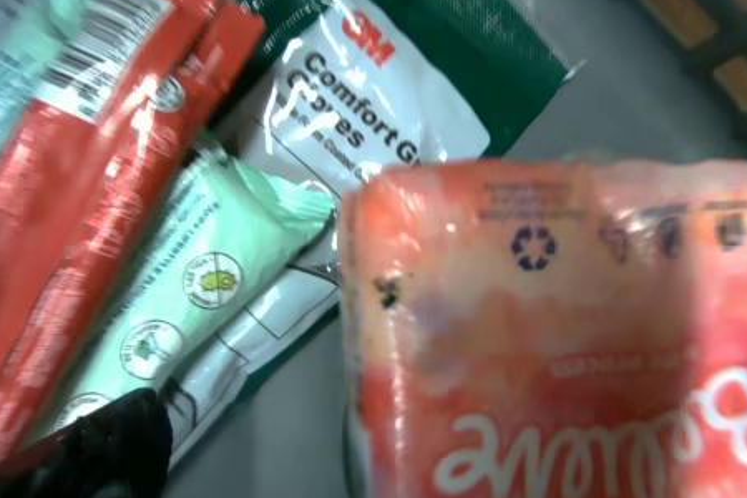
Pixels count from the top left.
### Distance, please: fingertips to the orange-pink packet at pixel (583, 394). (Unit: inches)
1.7 inches

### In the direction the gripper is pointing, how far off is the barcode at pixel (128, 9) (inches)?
2.0 inches

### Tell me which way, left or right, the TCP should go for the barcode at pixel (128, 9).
Left

